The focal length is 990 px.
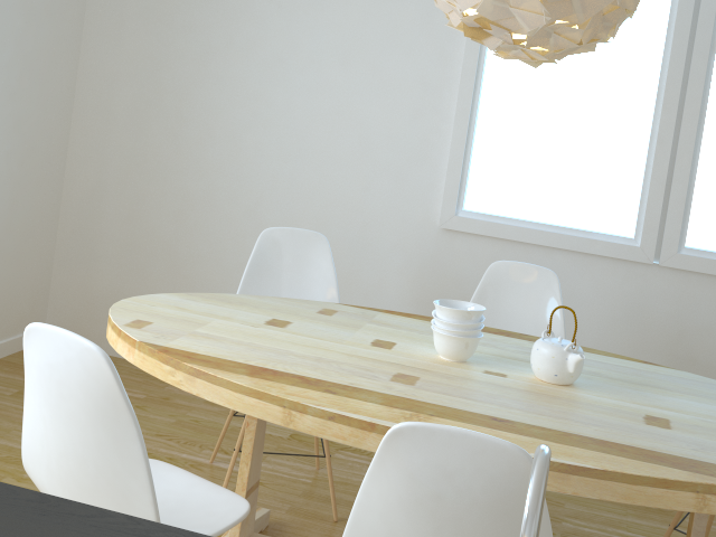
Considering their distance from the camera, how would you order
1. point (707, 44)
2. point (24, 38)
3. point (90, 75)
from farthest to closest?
1. point (90, 75)
2. point (24, 38)
3. point (707, 44)

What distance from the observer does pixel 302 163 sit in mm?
4565

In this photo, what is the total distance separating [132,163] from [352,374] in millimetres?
2553

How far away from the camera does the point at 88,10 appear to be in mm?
4727

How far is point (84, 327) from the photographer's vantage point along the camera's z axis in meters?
4.96

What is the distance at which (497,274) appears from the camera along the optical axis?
12.2 feet

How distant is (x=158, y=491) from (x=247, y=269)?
1394mm

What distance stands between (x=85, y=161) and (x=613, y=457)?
3.35 m

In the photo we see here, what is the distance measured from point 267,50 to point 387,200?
895 mm

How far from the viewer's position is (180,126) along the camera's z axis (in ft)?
15.4

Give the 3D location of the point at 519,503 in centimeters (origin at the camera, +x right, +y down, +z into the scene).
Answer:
(28, 40, 176)

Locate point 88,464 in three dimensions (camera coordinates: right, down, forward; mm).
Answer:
(-537, 387, 2050)

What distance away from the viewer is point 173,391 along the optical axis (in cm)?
456

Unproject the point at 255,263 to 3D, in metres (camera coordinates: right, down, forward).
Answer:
(-0.38, -0.02, 3.71)

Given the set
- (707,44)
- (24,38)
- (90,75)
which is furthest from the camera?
(90,75)

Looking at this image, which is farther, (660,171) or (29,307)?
(29,307)

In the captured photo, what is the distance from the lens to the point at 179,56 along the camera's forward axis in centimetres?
464

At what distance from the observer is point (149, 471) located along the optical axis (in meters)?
2.00

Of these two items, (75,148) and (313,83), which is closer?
(313,83)

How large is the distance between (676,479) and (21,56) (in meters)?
3.35

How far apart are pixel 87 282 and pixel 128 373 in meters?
0.53

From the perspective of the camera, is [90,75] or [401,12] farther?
[90,75]

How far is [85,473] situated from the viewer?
6.77ft
